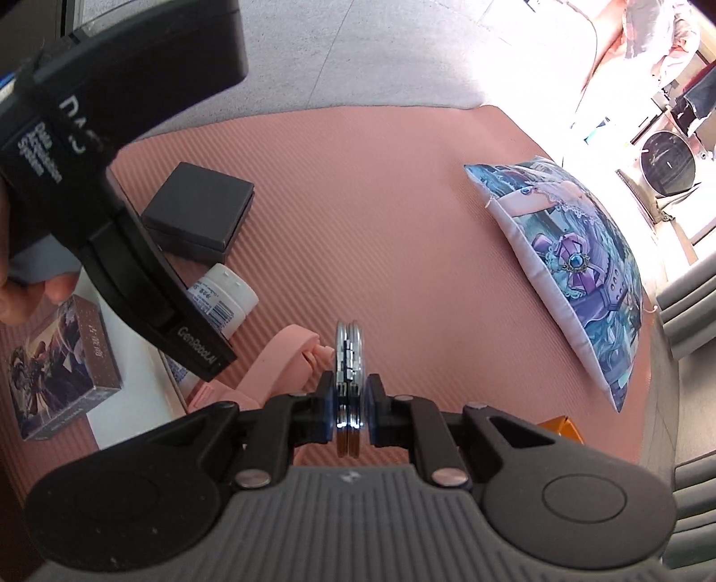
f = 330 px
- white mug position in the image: Not found
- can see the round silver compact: Yes
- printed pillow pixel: x=582, y=259
